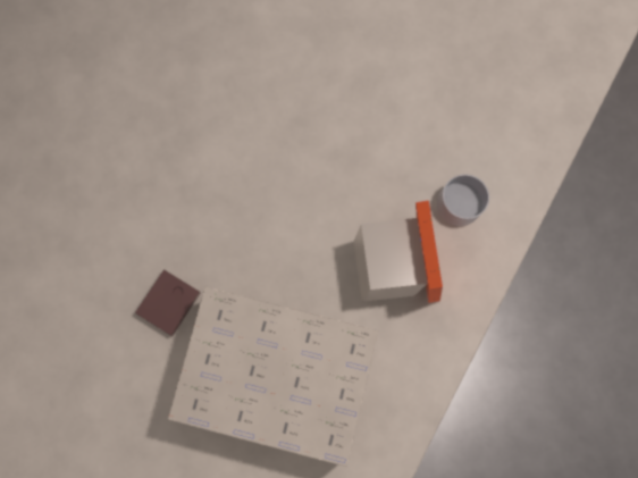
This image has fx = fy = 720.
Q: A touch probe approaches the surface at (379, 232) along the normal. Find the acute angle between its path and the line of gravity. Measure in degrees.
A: 0
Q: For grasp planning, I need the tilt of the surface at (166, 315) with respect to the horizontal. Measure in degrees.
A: 0
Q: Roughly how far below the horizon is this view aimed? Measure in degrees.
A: 75
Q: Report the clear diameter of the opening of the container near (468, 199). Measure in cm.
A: 6.2
